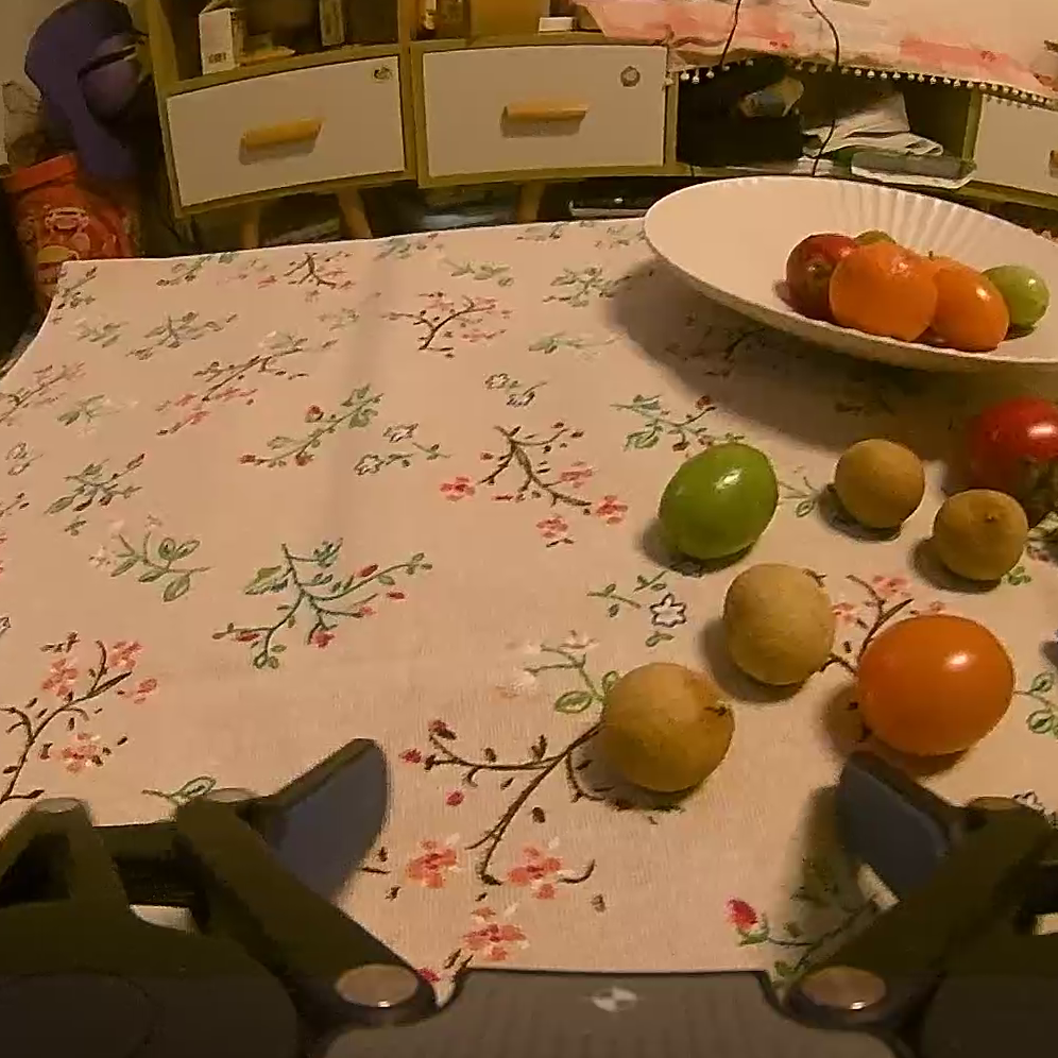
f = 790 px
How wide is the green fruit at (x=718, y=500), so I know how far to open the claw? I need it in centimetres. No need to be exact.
3 centimetres

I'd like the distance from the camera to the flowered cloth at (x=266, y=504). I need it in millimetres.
224 millimetres

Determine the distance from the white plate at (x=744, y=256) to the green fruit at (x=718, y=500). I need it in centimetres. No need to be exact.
19 centimetres

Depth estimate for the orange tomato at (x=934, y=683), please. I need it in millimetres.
151 millimetres

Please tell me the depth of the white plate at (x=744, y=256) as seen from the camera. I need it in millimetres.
334 millimetres

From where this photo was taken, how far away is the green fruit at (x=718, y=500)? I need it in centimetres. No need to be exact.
20 centimetres

